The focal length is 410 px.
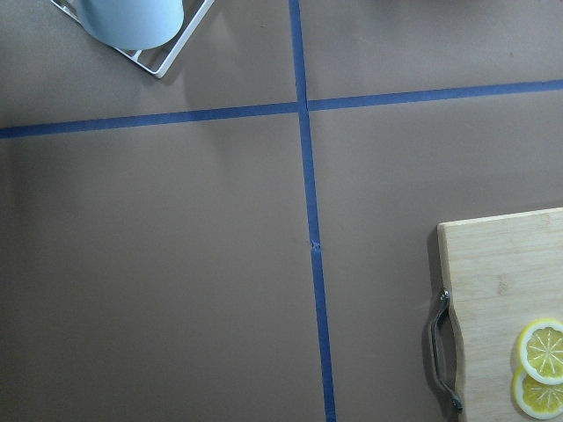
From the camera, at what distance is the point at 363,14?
38.7 cm

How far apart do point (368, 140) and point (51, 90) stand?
0.301 meters

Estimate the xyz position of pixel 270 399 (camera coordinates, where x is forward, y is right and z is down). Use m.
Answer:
(0.391, -0.011, 0.178)

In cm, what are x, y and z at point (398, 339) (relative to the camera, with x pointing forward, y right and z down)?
(39.3, 11.1, 12.1)

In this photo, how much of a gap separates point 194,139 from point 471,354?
1.070 feet

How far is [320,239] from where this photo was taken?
1.279 ft

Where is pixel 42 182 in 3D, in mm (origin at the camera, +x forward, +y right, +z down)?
(383, -224, -29)

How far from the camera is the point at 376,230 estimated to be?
391 mm

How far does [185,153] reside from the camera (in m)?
0.386

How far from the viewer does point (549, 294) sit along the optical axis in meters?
0.378

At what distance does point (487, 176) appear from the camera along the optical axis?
15.44 inches

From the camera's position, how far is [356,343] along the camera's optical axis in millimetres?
392

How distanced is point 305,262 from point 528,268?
0.675 ft

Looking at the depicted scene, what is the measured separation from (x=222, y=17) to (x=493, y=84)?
0.872 ft

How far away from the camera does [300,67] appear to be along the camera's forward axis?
1.270 feet

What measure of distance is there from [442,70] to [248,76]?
18.4 centimetres

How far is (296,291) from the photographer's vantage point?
0.390 metres

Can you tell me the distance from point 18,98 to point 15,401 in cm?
28.7
